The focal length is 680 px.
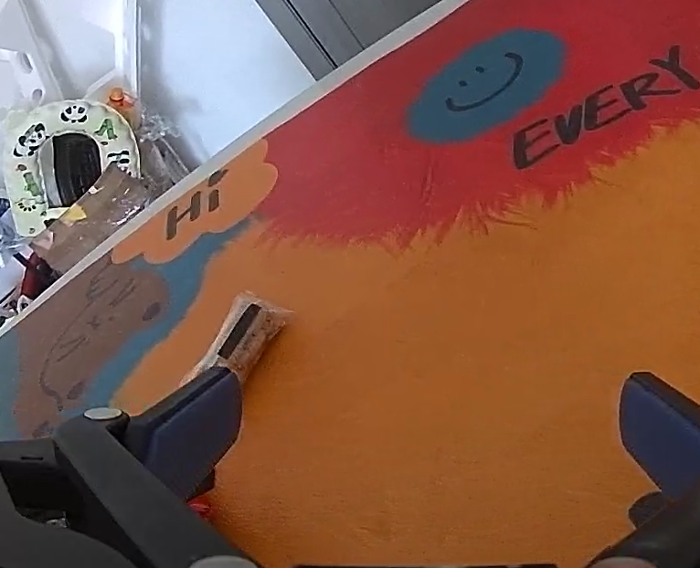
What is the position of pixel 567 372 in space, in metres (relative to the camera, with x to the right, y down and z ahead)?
(0.069, 0.029, 0.210)

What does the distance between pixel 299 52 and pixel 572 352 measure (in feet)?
5.76

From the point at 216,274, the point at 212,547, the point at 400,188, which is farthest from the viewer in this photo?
the point at 216,274

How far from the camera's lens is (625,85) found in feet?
0.91

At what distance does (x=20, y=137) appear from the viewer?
148.4cm

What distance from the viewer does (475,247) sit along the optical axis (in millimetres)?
272

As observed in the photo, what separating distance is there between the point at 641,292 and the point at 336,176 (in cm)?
20.2

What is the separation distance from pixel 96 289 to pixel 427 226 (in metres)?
0.29

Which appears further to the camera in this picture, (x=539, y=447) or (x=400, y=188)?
(x=400, y=188)

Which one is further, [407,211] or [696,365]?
[407,211]

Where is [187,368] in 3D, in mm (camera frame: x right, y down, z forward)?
(-83, 44, 340)

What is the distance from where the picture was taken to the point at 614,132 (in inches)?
10.39

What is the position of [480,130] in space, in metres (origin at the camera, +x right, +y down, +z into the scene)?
(0.063, -0.075, 0.322)

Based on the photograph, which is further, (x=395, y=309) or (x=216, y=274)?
(x=216, y=274)

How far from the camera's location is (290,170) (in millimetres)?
410

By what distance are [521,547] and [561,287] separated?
0.311 feet

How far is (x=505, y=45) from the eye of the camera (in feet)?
1.17

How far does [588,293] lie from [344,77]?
0.28 meters

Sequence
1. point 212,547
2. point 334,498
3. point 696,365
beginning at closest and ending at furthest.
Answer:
point 212,547
point 696,365
point 334,498

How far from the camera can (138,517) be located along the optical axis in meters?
0.07

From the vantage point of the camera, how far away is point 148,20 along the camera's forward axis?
1695 mm

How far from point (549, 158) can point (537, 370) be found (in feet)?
0.34

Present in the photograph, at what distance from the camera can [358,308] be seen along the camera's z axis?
29.2cm
